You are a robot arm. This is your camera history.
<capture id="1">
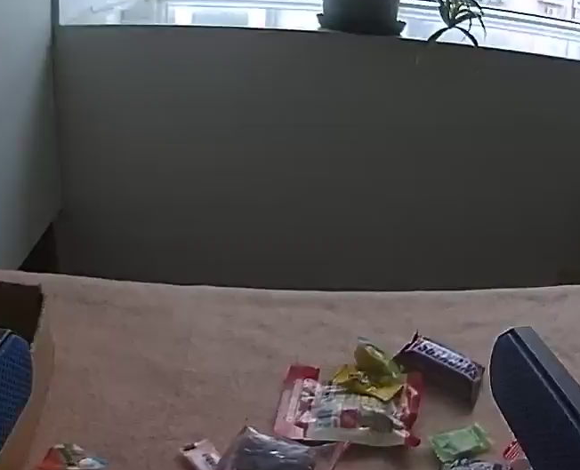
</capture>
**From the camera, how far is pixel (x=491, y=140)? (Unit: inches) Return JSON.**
{"result_in": 35.1}

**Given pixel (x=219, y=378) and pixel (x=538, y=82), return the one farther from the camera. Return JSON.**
{"result": "pixel (x=538, y=82)"}

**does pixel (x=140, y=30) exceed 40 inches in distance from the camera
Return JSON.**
{"result": false}

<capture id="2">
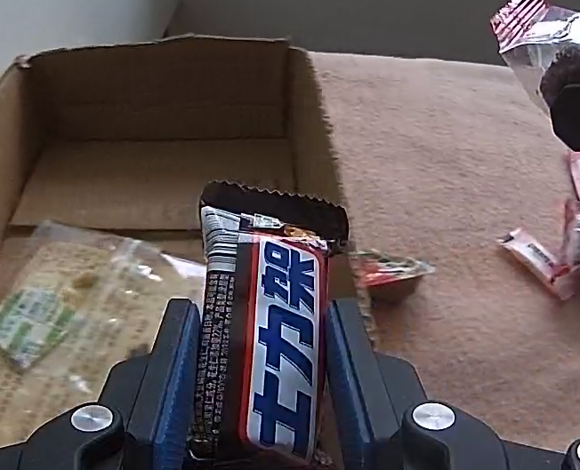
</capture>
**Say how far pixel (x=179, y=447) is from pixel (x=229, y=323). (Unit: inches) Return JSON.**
{"result_in": 1.4}

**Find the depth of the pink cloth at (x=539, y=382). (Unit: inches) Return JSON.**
{"result_in": 8.3}

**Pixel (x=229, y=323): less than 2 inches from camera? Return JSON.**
{"result": false}

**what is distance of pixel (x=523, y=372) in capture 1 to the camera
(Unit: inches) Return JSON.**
{"result_in": 3.9}

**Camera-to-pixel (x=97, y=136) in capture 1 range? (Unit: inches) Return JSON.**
{"result_in": 33.4}

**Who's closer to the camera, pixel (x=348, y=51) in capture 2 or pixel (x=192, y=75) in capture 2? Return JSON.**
{"result": "pixel (x=192, y=75) in capture 2"}

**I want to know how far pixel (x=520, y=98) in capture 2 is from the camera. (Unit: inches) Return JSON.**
{"result_in": 14.6}

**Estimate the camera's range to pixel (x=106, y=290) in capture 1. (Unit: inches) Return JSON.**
{"result_in": 18.8}

